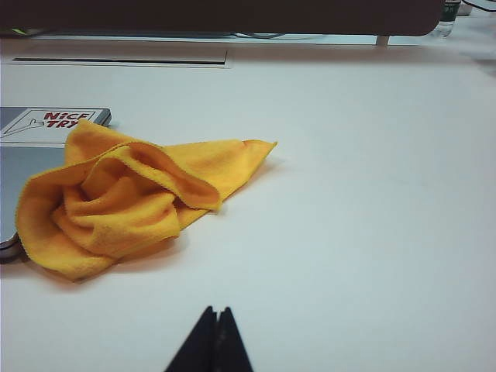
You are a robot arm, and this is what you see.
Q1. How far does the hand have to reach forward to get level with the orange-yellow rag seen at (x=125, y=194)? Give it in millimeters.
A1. 173 millimeters ahead.

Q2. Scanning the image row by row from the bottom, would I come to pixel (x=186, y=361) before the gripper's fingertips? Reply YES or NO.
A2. YES.

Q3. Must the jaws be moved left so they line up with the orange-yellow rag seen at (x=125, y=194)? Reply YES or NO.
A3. YES

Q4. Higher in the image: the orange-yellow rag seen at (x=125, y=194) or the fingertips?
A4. In the image, the orange-yellow rag seen at (x=125, y=194) appears higher than the fingertips.

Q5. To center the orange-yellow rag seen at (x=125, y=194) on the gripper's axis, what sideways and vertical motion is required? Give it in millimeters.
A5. Move 97 millimeters left and 72 millimeters down.

